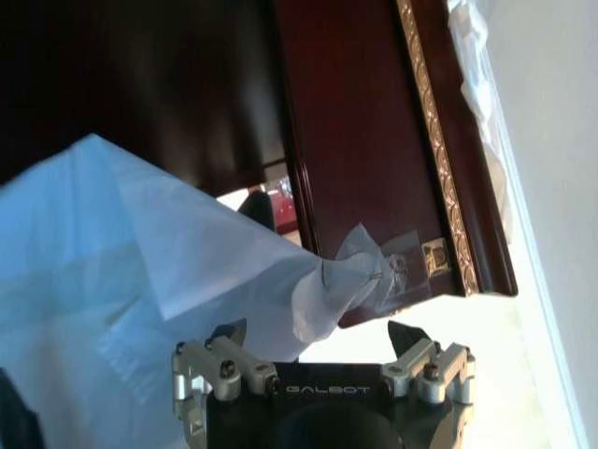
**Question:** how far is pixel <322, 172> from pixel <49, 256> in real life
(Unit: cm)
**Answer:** 30.1 cm

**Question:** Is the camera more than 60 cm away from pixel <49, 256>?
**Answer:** no

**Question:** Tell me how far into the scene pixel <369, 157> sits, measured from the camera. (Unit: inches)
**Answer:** 14.7 in

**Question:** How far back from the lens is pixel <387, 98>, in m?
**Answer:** 0.378 m

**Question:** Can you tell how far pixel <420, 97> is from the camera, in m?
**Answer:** 0.348 m

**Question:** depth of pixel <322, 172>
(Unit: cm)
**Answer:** 37.8 cm

